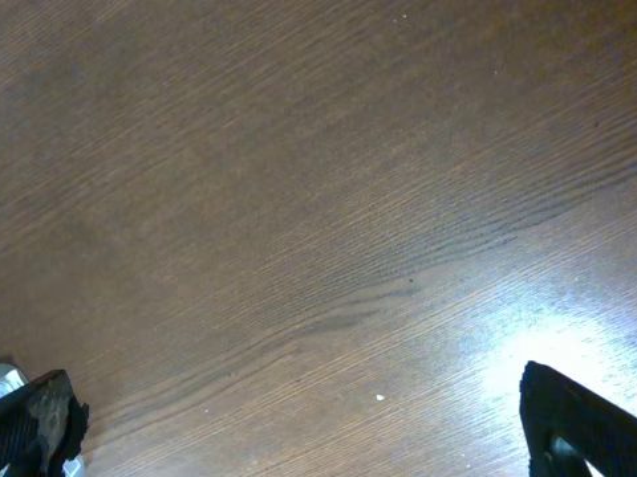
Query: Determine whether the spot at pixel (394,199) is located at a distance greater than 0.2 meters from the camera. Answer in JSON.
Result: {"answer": true}
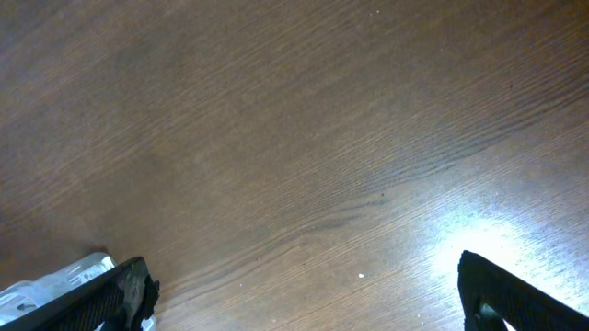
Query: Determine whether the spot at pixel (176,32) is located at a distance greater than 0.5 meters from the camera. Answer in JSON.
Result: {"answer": false}
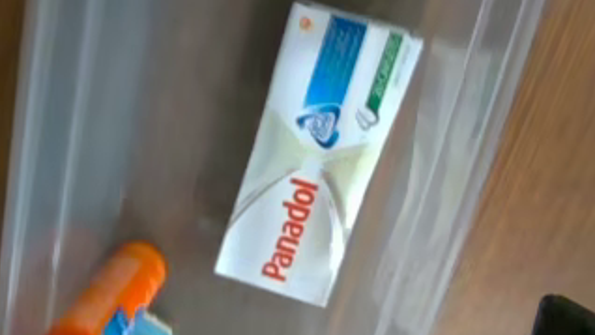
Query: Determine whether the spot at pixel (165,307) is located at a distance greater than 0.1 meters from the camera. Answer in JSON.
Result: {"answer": true}
